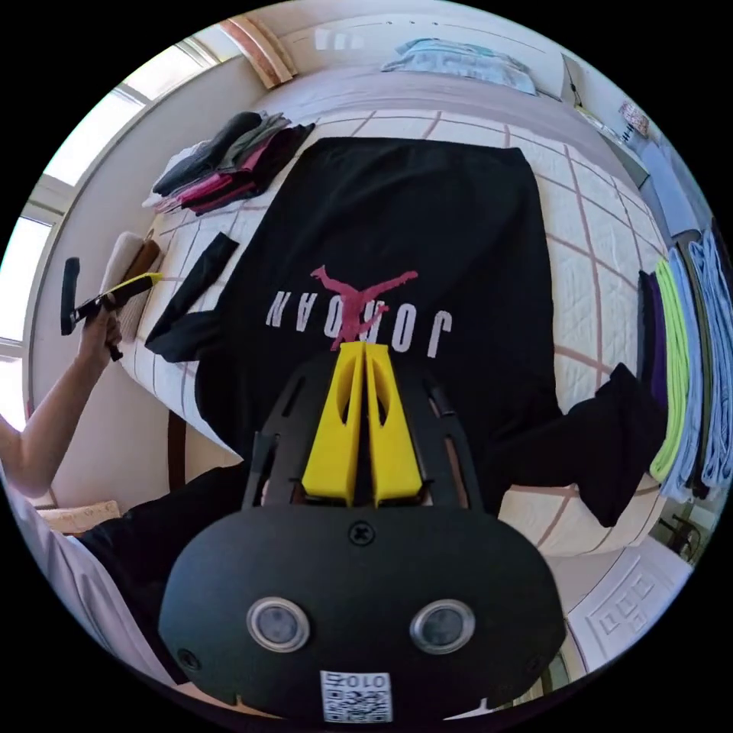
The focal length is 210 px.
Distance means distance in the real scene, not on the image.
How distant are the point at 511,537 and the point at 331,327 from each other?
0.256 m

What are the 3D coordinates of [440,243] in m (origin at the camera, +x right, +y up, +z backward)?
(0.093, 0.165, -0.232)

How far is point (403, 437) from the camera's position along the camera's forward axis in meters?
0.074

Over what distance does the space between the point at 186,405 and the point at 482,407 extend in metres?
0.513

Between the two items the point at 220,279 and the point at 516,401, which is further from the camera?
the point at 220,279

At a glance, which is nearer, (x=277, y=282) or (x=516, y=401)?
(x=516, y=401)

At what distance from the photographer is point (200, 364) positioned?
11.61 inches

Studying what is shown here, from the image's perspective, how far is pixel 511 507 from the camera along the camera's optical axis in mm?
207

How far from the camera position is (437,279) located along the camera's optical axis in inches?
9.15

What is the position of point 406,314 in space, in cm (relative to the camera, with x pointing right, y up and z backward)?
(4.5, 7.0, -23.8)

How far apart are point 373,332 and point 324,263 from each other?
0.413 feet

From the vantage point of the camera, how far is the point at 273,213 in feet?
0.984

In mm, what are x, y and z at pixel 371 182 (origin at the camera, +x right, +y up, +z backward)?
(6, 298, -251)

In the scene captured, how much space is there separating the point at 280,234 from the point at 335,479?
378mm

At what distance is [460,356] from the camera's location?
22.7 cm

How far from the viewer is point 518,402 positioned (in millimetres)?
205

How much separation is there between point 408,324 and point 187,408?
0.445 metres

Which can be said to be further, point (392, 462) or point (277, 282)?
point (277, 282)

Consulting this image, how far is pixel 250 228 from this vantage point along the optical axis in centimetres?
32.4

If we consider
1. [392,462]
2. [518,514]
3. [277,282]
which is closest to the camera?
[392,462]

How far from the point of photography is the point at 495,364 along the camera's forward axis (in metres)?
0.216

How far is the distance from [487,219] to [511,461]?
307mm

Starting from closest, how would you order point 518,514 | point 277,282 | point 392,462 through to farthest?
point 392,462 → point 518,514 → point 277,282
